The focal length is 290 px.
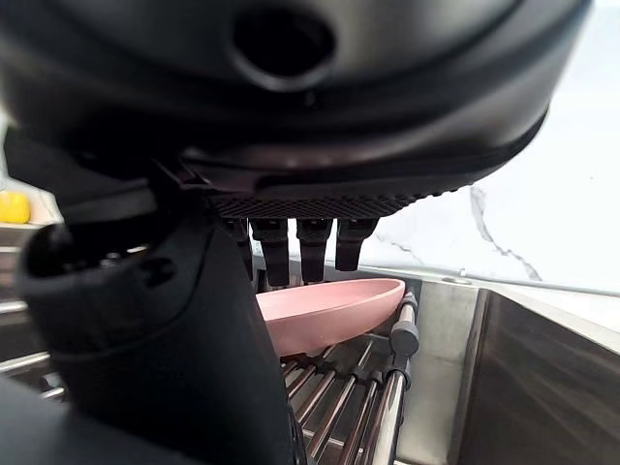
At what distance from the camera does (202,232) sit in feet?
0.18

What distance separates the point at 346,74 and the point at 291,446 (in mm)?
83

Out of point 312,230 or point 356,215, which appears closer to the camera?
point 356,215

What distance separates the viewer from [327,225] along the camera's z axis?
0.14 metres

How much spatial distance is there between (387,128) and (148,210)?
4.4 centimetres

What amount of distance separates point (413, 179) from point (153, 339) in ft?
0.19

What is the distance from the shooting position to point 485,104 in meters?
0.05

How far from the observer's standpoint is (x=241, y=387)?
0.06 metres

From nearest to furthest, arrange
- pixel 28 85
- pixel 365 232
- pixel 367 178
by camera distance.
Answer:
pixel 28 85 → pixel 367 178 → pixel 365 232

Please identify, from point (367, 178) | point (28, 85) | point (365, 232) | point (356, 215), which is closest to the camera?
point (28, 85)

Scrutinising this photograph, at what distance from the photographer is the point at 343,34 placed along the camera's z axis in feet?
0.14

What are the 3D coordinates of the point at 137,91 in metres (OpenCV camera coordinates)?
(-0.026, -0.023, 0.044)

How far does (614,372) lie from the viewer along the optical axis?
0.429 feet

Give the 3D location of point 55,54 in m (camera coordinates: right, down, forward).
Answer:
(-0.035, -0.026, 0.040)

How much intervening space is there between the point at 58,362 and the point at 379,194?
0.219 ft

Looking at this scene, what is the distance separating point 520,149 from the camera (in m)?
0.07

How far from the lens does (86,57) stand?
1.61 inches

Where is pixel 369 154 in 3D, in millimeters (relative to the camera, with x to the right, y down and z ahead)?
(12, -17, 57)

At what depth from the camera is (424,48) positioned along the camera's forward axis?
0.05 meters

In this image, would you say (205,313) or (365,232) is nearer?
(205,313)

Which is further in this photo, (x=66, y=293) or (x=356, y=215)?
(x=356, y=215)

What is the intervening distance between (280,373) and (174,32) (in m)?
0.07
